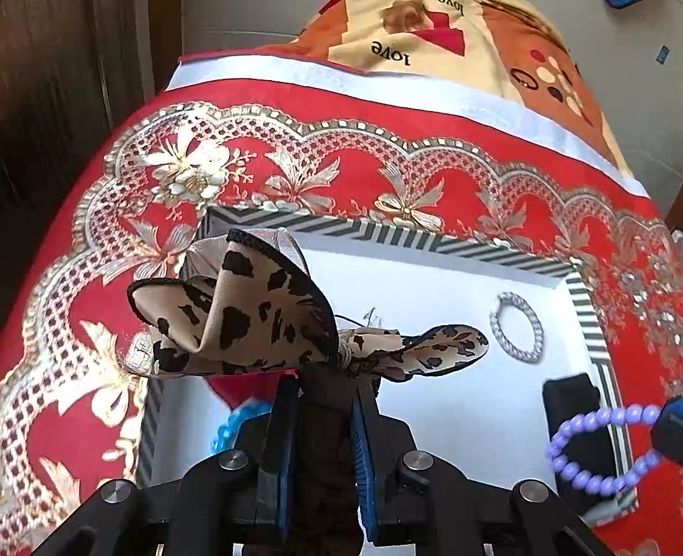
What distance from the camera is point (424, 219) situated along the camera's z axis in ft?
1.179

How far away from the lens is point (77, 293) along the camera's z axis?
9.43 inches

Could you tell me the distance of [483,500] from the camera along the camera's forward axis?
0.067 metres

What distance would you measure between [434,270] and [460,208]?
0.321 ft

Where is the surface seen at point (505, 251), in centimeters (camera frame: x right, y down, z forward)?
(13.8, -2.4, 30.2)

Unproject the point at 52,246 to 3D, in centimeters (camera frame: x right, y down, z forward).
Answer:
(-24.4, -3.0, 25.7)

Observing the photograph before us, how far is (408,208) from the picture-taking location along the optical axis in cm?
36.4

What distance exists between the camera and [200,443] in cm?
19.7

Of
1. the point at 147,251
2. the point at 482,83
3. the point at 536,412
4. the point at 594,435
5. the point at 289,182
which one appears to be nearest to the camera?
the point at 594,435

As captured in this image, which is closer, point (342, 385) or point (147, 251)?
point (342, 385)

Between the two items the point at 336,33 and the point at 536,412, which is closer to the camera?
the point at 536,412

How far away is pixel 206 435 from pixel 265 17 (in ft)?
2.342

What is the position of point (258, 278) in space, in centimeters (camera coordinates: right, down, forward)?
(-1.8, 0.0, 8.2)

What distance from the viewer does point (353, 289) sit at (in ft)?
0.943

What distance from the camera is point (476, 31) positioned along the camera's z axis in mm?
480

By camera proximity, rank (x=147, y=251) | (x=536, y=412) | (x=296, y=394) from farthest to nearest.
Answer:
(x=147, y=251), (x=536, y=412), (x=296, y=394)

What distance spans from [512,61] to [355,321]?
512mm

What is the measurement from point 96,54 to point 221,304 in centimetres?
59.1

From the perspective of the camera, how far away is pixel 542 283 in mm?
333

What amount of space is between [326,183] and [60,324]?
259 millimetres

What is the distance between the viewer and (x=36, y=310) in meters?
0.222

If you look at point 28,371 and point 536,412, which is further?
point 536,412

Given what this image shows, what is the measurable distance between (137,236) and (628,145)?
3.525 feet
